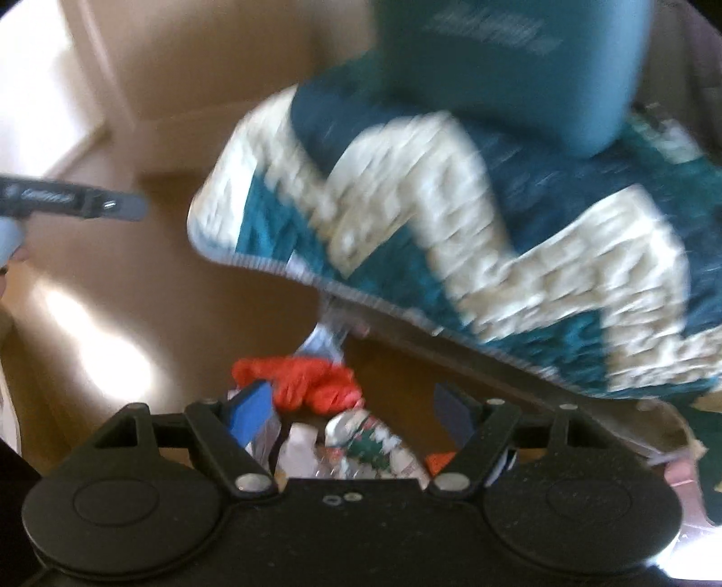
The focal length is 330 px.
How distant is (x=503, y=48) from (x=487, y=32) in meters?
0.013

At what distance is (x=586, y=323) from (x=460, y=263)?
101mm

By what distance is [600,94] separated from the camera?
131mm

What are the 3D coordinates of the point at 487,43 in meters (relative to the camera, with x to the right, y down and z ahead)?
(0.080, -0.156, 0.144)

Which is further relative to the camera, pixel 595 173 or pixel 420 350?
pixel 420 350

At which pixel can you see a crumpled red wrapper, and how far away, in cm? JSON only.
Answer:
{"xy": [307, 384], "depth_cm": 44.6}

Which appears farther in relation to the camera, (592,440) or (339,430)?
(339,430)

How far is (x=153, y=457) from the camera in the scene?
58mm

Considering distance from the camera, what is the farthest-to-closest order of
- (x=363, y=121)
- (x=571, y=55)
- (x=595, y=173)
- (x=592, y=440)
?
(x=363, y=121) > (x=595, y=173) > (x=571, y=55) > (x=592, y=440)

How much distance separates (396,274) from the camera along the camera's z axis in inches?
10.52

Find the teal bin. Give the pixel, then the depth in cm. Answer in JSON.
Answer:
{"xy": [510, 63], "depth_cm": 14.7}

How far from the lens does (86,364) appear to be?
571 mm

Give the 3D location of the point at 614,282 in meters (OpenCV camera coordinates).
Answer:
(0.160, -0.014, 0.160)

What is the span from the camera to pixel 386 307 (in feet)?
1.030

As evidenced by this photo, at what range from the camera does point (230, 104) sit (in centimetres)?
67.6

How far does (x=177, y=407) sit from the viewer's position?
0.509 meters

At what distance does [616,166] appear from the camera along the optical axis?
0.554 feet

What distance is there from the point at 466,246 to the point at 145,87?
3.170ft

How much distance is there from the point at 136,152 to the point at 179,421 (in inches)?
45.85
